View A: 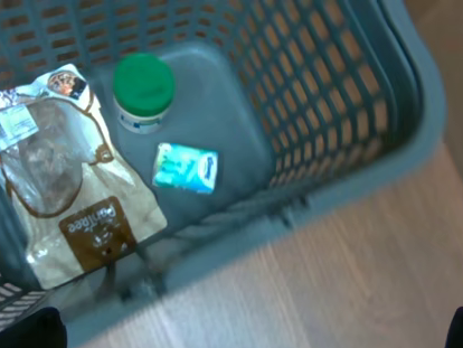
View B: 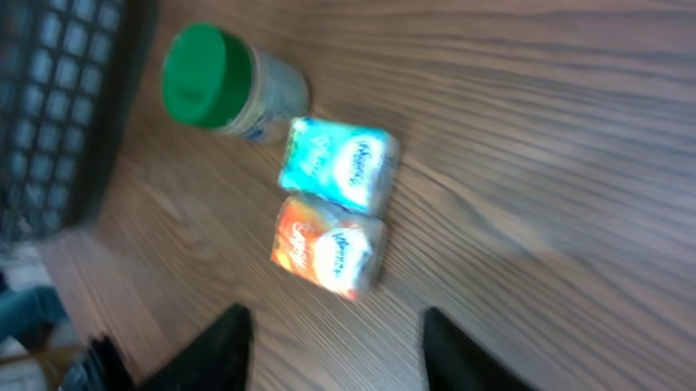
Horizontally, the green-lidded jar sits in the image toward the left.
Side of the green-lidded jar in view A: left.
